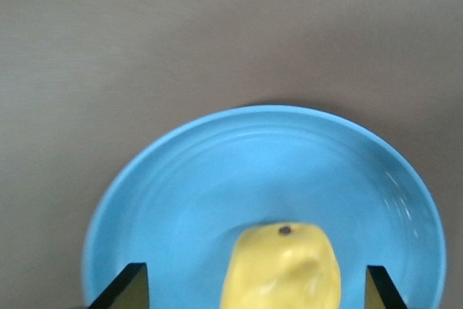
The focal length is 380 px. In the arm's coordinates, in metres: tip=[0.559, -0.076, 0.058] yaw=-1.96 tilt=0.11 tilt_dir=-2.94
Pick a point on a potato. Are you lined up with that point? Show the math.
Potato: at (280, 292)
Going straight down, the gripper lands at: (259, 246)
Error right in the picture ≈ 0.009 m
Error up in the picture ≈ -0.018 m
Picture right, in the arm's axes = (cos(yaw), sin(yaw)) = (cos(-1.96), sin(-1.96)) = (-0.379, -0.925)
Picture up, in the arm's axes = (-sin(yaw), cos(yaw)) = (0.925, -0.379)
Move = error right × picture right + error up × picture up = 0.009 × (-0.379, -0.925) + (-0.018) × (0.925, -0.379) = (-0.020, -0.002) m
Target = tip + move = (0.559, -0.076) + (-0.020, -0.002) = (0.539, -0.078) m
Length of the move = √((-0.020)² + (-0.002)²) = 0.02010 m
Lined up (within 0.02 m)? 0.02010 ≥ 0.02, so no
